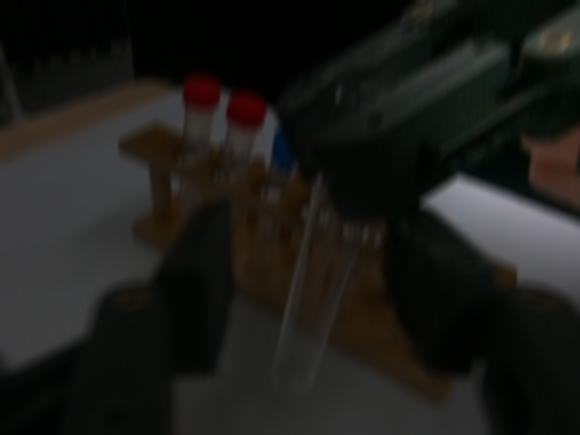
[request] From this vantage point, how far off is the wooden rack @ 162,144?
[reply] 10 inches
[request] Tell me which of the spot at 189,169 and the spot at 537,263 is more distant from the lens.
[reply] the spot at 537,263
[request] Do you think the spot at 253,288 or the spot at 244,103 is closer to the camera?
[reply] the spot at 244,103
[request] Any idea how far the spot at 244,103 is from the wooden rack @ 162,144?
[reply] 3 inches
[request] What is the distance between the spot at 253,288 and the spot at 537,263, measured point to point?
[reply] 10 inches
